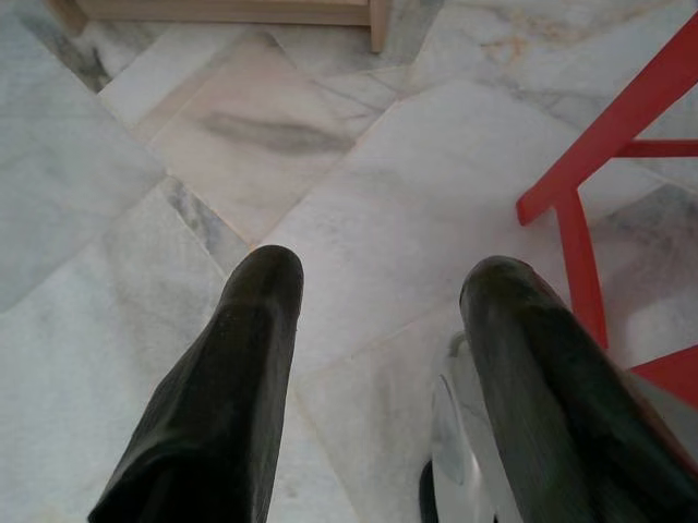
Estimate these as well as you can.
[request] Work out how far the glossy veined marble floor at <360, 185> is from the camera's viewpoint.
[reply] Approximately 65.5 centimetres
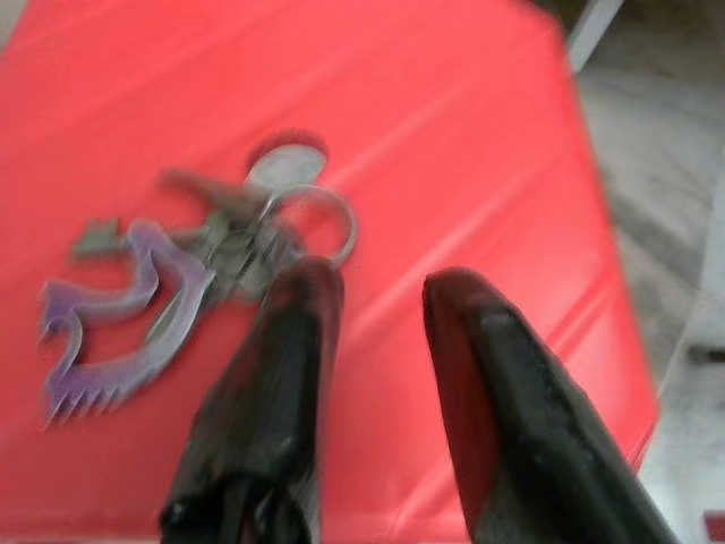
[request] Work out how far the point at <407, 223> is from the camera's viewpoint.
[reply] Approximately 16.2 centimetres
